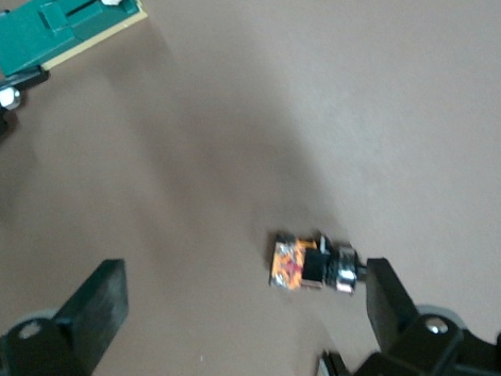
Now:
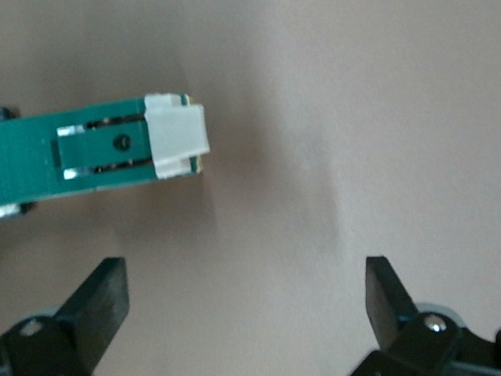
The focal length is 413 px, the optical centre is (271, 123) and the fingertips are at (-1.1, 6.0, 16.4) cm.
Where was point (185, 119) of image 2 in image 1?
out of view
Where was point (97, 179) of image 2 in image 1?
[71, 21]
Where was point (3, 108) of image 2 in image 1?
[4, 10]
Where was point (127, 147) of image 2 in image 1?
out of view
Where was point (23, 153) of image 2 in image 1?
[25, 28]
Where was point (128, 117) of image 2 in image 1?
out of view
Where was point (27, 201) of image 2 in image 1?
[39, 62]
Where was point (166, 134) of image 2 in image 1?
out of view
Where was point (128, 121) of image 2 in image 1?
out of view
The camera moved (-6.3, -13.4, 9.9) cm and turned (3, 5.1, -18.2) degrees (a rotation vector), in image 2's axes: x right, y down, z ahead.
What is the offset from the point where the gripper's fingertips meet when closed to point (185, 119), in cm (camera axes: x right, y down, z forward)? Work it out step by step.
In image 1: out of view, so can't triangulate
Depth ≈ 19.1 cm
Right of the camera = (x − centre x) × depth / focal length = (185 − 271) × 19.1 / 413 = -4.0 cm
Down from the camera = (y − centre y) × depth / focal length = (119 − 123) × 19.1 / 413 = -0.2 cm
From the fingertips = (right, down, depth) − fingertips = (-4.0, -0.2, 19.1) − (-1.1, 6.0, 16.4) = (-2.9, -6.2, 2.7) cm
Between the fingers? no
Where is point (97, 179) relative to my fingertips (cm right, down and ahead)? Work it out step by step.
In image 1: (71, 21)
Lens distortion: small
With the camera's turn undone = (71, 21) rotated by (-3, -5.1, 18.2) degrees = (68, -25)
Disparity in y = -25 − 179 = -204 px
Pixels from centre = -25 − 123 = -148 px
Depth = (focal length × move down − pixels from centre × move ahead) / disparity = (413 × (-13.4) − (-148) × 9.9) / (-204) = (-5534.2 − (-1465.2)) / (-204) = -4069 / (-204) = 19.9 cm
Right of the camera = (x − centre x) × depth / focal length = (97 − 271) × 19.9 / 413 = -8.4 cm
Down from the camera = (y − centre y) × depth / focal length = (179 − 123) × 19.9 / 413 = 2.7 cm
From the fingertips = (right, down, depth) − fingertips = (-8.4, 2.7, 19.9) − (-1.1, 6.0, 16.4) = (-7.3, -3.3, 3.5) cm
Between the fingers? no
